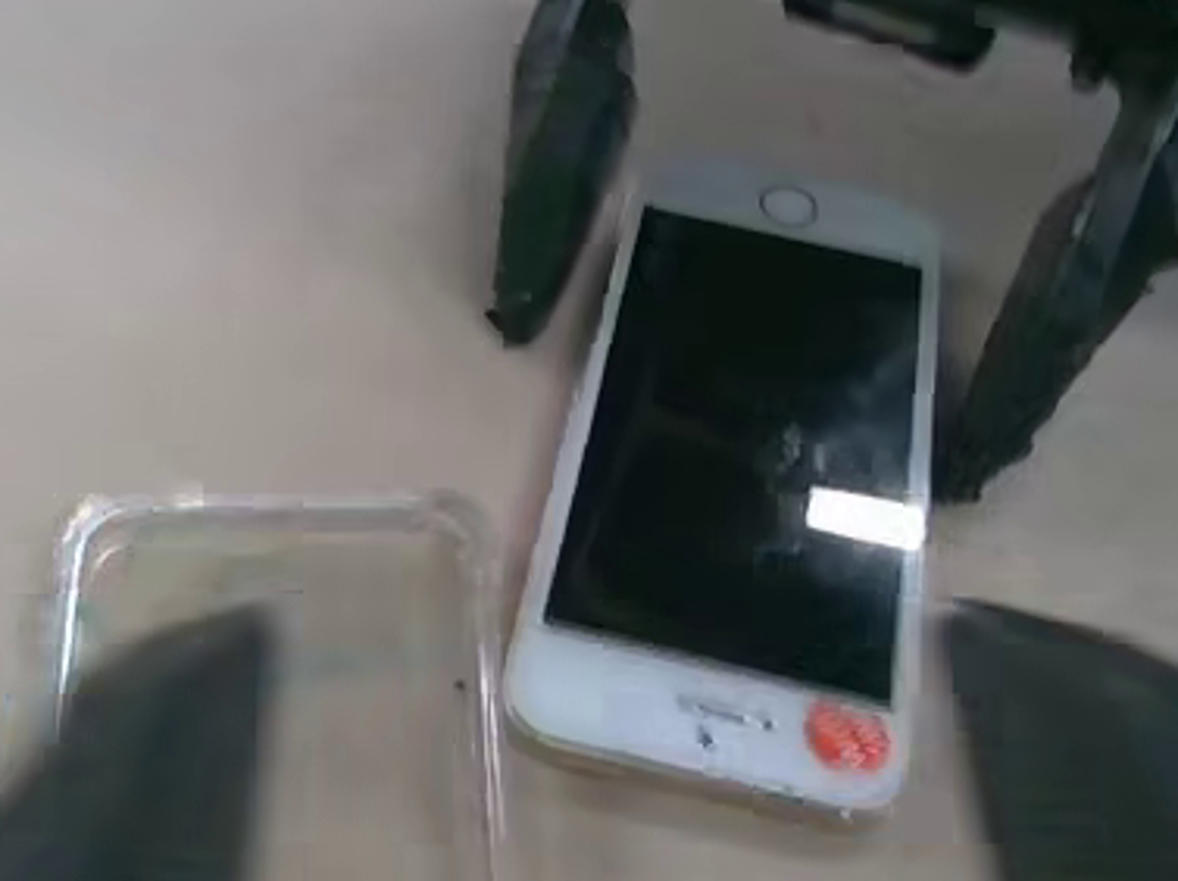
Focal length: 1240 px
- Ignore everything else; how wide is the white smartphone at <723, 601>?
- 5 cm
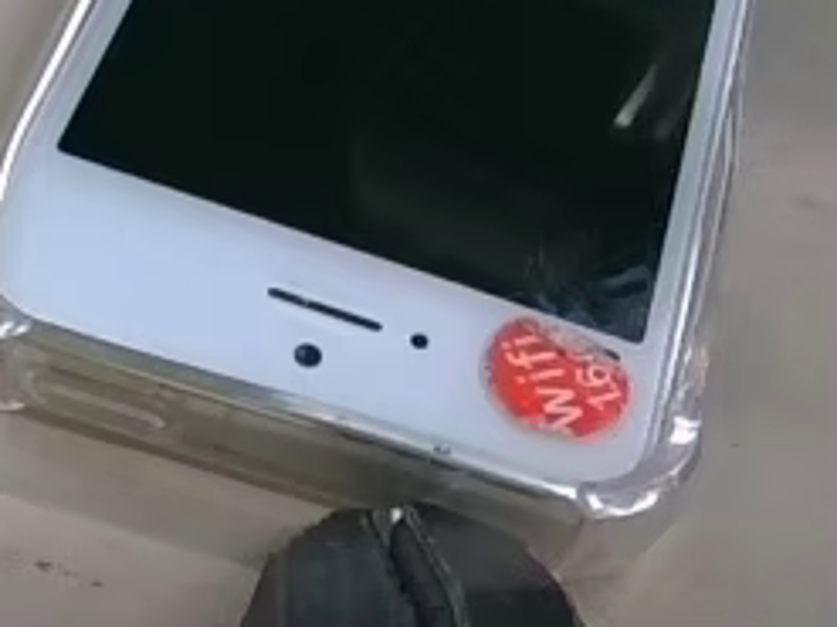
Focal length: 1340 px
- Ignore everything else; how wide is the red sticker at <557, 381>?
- 1 cm
